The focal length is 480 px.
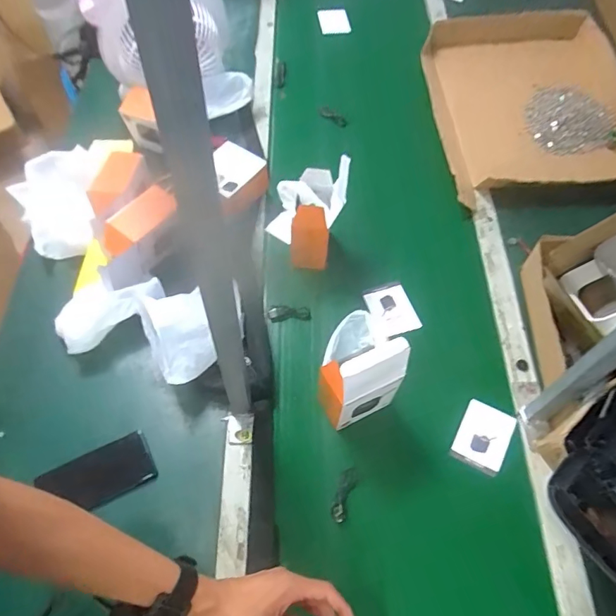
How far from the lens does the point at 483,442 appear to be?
701 mm

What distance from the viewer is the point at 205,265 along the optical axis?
87.2 cm

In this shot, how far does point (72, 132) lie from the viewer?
1.372 metres

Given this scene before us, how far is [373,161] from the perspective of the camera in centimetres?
103.7

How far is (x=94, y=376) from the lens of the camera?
0.738 meters

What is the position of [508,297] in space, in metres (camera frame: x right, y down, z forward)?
(0.339, -0.015, 0.831)

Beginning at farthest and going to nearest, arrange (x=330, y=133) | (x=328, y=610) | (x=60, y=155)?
1. (x=330, y=133)
2. (x=60, y=155)
3. (x=328, y=610)

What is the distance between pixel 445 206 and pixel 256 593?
2.544ft

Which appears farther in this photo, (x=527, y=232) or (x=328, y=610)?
(x=527, y=232)

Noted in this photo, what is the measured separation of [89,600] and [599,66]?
135.9cm

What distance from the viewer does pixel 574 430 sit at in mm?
588

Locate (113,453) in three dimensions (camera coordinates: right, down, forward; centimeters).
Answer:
(-27.8, 20.9, 65.4)

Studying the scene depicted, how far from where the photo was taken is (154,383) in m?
0.716

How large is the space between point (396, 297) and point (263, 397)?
0.296 meters

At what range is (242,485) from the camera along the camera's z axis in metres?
0.649

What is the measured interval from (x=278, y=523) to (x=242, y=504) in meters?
0.057

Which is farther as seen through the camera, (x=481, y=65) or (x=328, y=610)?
(x=481, y=65)

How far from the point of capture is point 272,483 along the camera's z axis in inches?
25.12

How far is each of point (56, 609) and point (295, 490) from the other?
12.93 inches

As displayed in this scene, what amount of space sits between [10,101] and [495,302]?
1951 mm

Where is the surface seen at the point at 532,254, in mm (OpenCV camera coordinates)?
(375, -86, 829)

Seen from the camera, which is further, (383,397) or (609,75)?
(609,75)

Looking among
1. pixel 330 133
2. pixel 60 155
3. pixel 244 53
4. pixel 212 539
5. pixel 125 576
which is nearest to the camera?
pixel 125 576
